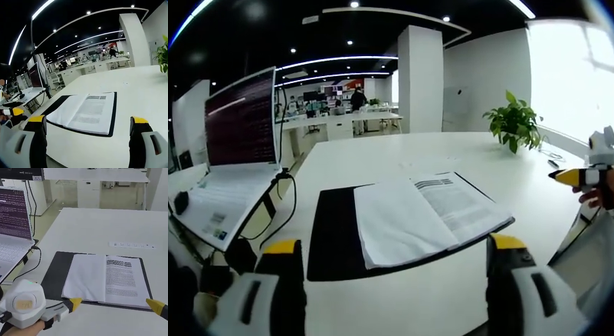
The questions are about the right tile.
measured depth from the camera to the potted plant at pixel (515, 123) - 0.71 metres
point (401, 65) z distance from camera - 2.82 metres
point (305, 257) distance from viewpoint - 0.26 metres
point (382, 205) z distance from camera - 0.42 metres
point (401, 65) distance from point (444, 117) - 1.74 metres
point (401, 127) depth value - 3.25 metres
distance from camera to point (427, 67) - 2.58 metres
